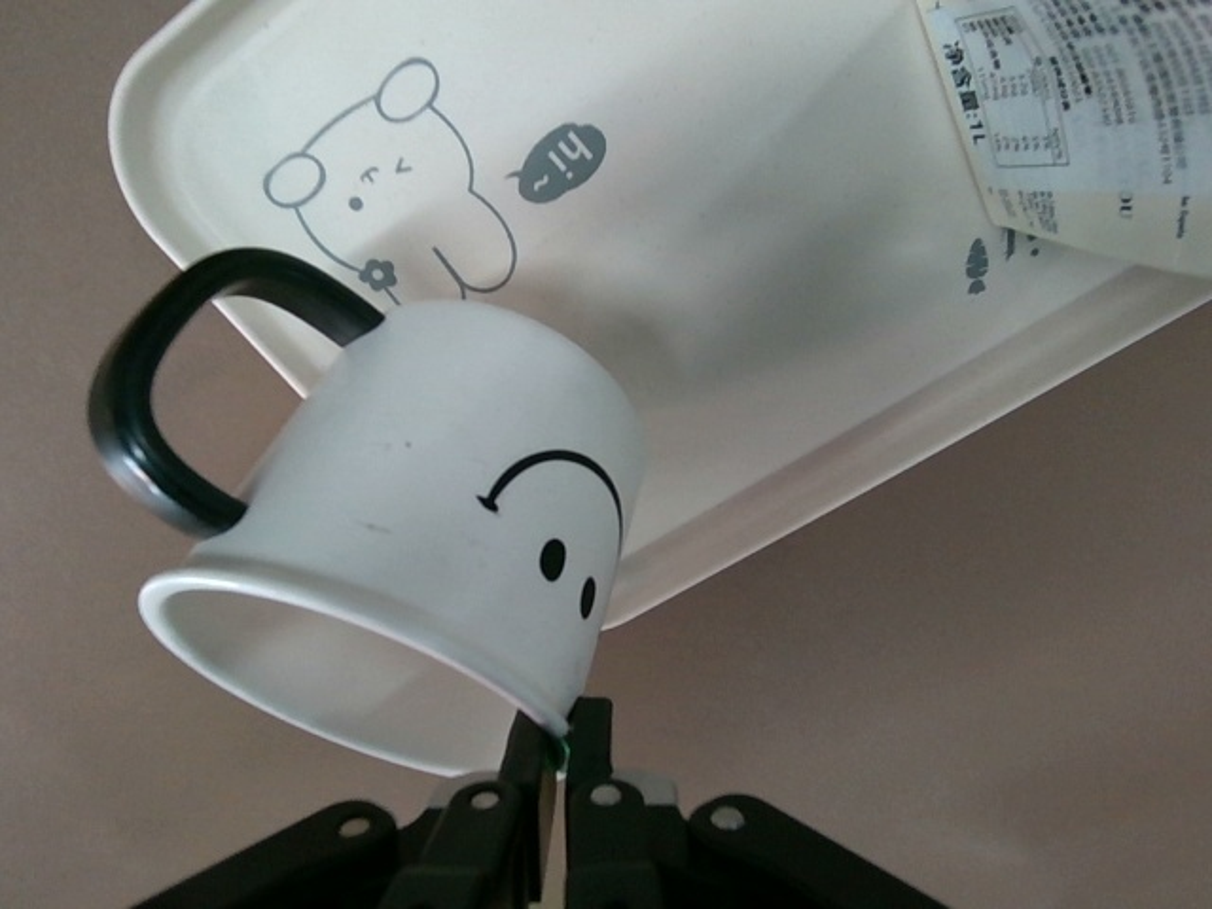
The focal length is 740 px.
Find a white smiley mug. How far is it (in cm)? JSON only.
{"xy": [402, 591], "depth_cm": 12.3}
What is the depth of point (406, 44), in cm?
19.1
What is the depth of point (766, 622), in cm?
28.8
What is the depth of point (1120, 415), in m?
0.25
